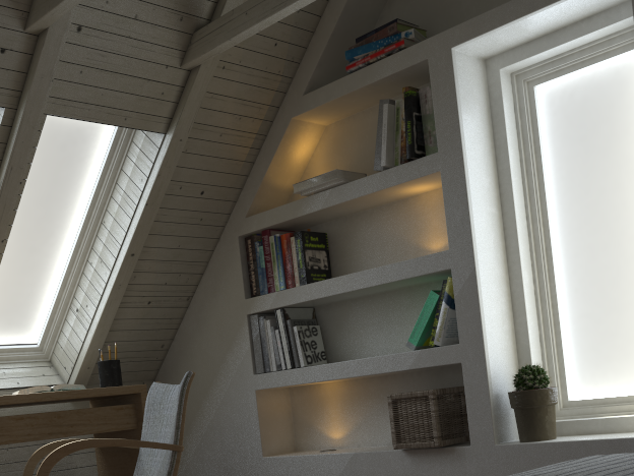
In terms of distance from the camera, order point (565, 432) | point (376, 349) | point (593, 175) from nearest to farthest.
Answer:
1. point (565, 432)
2. point (593, 175)
3. point (376, 349)

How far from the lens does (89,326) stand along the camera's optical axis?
12.2 ft

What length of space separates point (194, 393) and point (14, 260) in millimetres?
974

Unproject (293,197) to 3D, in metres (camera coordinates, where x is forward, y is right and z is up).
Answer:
(3.91, -0.10, 0.16)

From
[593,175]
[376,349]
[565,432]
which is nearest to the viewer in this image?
[565,432]

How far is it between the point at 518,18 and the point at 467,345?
1030 millimetres

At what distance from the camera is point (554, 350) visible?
10.3 feet

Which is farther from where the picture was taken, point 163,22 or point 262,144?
point 262,144

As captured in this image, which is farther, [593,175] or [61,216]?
[61,216]

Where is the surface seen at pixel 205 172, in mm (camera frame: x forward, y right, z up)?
(3642, -442, 254)

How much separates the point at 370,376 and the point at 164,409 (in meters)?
1.05

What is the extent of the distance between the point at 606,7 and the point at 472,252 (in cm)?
84

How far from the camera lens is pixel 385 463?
3227 millimetres

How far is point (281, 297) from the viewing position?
364cm

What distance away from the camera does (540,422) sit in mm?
2868

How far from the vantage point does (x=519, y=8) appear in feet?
9.82

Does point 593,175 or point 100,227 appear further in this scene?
point 100,227

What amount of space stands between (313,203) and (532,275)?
885 mm

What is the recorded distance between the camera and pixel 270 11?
9.78ft

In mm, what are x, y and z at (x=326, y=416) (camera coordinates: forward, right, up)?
(3707, 43, -743)

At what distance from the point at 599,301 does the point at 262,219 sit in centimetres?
137

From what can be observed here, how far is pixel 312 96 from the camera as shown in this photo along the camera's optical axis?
358 cm

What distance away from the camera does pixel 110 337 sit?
3.83 meters
